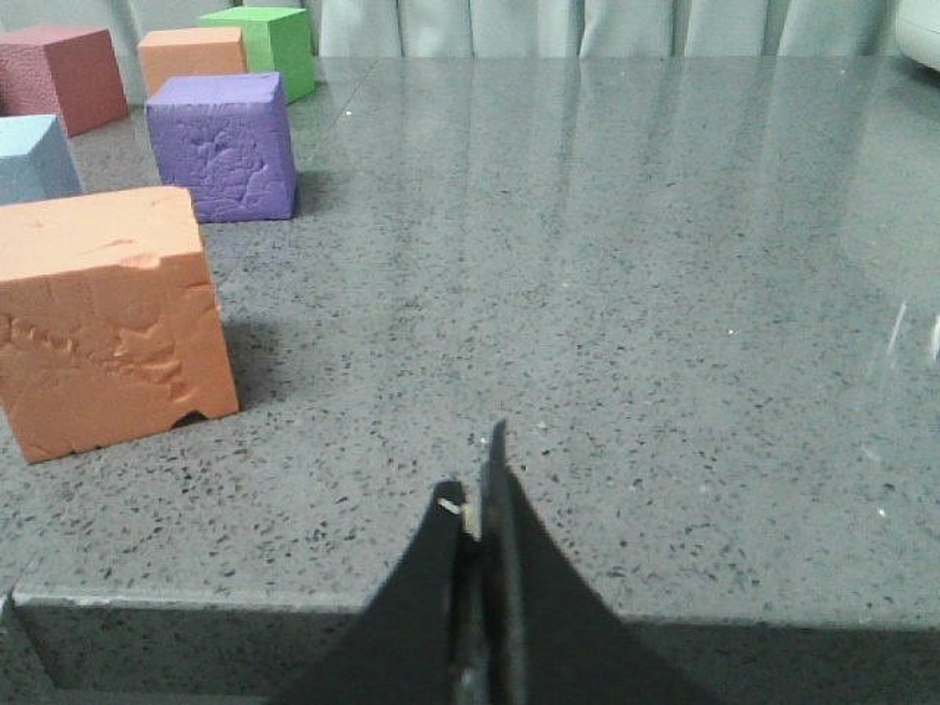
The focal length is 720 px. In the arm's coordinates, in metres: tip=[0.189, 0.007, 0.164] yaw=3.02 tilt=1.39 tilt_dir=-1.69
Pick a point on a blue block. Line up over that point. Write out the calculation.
Blue block: at (30, 156)
Spot straight below the gripper: below the image
Error right in the image: about -0.173 m
Error up in the image: about 0.199 m
Image right, in the arm's axes = (cos(yaw), sin(yaw)) = (cos(3.02), sin(3.02)) = (-0.993, 0.121)
Image up, in the arm's axes = (-sin(yaw), cos(yaw)) = (-0.121, -0.993)
Move = error right * image right + error up * image up = -0.173 * (-0.993, 0.121) + 0.199 * (-0.121, -0.993) = (0.148, -0.219) m
New position = tip + move = (0.189, 0.007) + (0.148, -0.219) = (0.337, -0.212) m
Length of the move = sqrt(0.148^2 + (-0.219)^2) = 0.264 m
Lined up already (within 0.02 m)? 0.264 >= 0.02, so no
